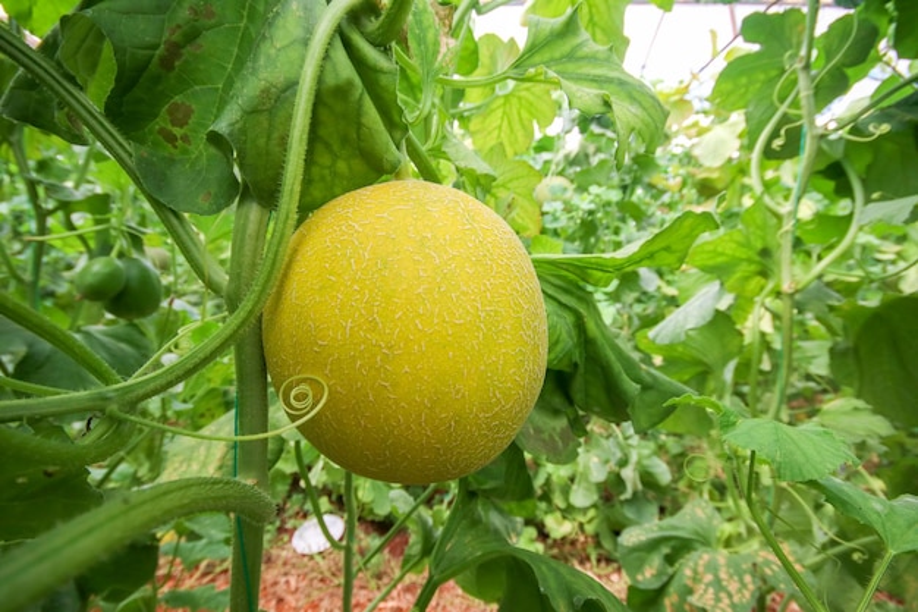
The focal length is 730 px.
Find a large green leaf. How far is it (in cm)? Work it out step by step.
Position in the image: (632, 254)
Endpoints: (535, 269), (716, 228)
Size in pixels = √((716 − 535)² + (269 − 228)²) = 186 px
Real size ≈ 10.6 cm
Depth = focal length × real size / size in pixels = 730 × 10.6 / 186 = 41.6 cm
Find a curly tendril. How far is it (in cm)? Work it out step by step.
Position in the image: (291, 402)
Endpoints: (109, 414), (326, 399)
Size in pixels = √((326 − 109)² + (414 − 399)²) = 218 px
Real size ≈ 9.4 cm
Depth = focal length × real size / size in pixels = 730 × 9.4 / 218 = 31.5 cm
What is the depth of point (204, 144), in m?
0.347
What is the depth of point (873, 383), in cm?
61.6
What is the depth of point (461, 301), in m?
0.312
